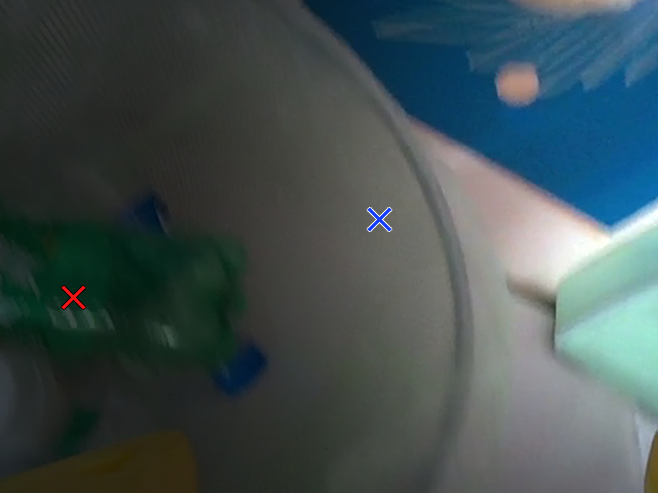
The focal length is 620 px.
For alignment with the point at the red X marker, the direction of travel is left.
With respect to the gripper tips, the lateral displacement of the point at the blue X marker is 1.8 centimetres to the left.
